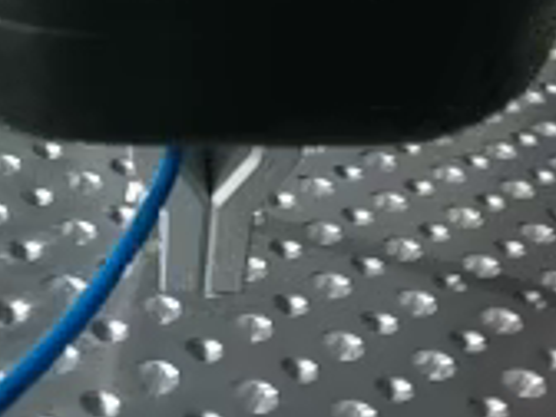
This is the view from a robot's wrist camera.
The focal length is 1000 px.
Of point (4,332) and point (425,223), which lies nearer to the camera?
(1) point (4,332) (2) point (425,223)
(1) point (4,332)
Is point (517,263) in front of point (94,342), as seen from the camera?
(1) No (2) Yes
(1) No
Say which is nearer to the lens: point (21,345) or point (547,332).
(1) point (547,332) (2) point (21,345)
(2) point (21,345)
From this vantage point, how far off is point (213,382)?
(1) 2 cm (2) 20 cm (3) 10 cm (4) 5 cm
(2) 20 cm
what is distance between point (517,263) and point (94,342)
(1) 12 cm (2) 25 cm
(1) 12 cm
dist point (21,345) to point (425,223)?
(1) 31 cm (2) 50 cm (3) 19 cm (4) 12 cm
(4) 12 cm
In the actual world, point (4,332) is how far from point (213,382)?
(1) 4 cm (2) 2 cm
(1) 4 cm
